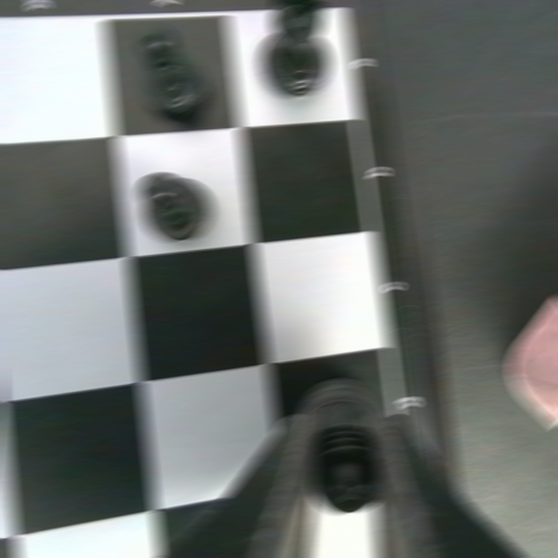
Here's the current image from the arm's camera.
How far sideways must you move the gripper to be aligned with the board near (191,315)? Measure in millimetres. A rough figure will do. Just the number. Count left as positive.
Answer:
40
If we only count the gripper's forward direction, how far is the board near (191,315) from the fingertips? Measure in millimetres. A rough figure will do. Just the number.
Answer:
28
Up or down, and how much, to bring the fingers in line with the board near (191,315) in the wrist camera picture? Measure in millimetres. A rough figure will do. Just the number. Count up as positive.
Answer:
14
